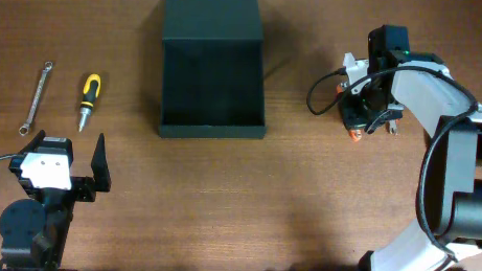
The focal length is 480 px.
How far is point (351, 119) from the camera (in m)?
0.84
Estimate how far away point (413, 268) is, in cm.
58.9
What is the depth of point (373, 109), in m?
0.79
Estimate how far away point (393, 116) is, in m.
0.84
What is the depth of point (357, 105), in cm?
83.3
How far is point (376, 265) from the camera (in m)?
0.67
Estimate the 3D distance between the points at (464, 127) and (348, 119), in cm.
35.8
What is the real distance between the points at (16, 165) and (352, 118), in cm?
56.1
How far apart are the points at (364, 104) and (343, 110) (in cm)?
4.6
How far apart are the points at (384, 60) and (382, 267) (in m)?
0.29
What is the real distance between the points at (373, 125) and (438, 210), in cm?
37.3
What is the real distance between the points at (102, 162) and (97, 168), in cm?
1.2
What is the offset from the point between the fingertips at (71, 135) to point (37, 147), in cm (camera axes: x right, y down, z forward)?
-5.3, 1.8, -0.6
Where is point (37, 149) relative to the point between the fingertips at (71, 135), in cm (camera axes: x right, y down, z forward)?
-5.3, 2.1, -0.7
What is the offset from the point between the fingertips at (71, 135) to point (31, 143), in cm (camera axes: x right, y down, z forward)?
-5.3, 1.0, -3.1
